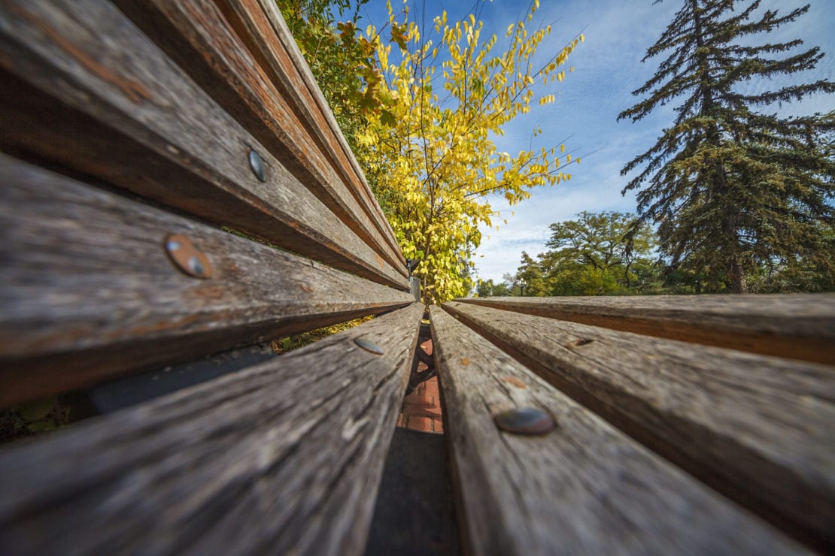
[request] Along the viewing direction, how far away is the rusty bolt near (x=525, y=421) in centimeters? Roughly is fine.
[reply] Around 11 centimetres.
[request] What would the rusty bolt near (x=525, y=421) measure tip to tip in centimeters? Roughly is fine.
[reply] Around 2 centimetres.
